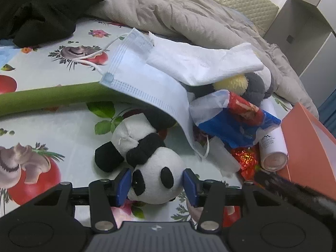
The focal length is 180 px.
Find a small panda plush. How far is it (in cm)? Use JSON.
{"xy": [156, 172], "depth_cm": 14.2}
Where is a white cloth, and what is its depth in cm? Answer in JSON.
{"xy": [201, 62], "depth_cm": 25.5}
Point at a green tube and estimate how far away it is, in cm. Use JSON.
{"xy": [26, 100], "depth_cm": 18.3}
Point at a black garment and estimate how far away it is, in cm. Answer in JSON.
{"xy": [26, 9], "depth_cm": 22.9}
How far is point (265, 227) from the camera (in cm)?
5.1
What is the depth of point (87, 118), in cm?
23.1
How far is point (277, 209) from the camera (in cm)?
5.9
